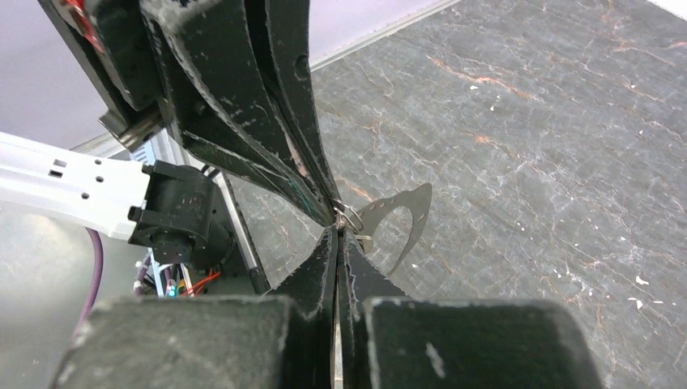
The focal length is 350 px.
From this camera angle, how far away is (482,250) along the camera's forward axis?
1.299 feet

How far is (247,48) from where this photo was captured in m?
0.10

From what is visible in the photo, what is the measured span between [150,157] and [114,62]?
505mm

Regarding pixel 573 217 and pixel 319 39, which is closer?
pixel 573 217

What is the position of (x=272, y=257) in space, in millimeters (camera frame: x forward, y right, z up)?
(435, -86, -76)

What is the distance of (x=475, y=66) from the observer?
53.4cm

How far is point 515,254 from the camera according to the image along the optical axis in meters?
0.39

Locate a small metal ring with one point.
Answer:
(349, 217)

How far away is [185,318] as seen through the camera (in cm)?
3.3

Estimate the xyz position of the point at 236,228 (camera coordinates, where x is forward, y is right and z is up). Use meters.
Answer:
(0.458, -0.138, -0.044)

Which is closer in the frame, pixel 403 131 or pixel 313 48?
pixel 403 131

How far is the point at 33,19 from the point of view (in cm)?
44.1

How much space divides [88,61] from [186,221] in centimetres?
24.3

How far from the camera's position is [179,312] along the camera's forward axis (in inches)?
1.30

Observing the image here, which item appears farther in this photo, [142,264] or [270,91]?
[142,264]

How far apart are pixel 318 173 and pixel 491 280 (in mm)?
303

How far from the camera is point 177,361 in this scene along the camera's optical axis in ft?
0.10

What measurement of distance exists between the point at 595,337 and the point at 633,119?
0.950 feet
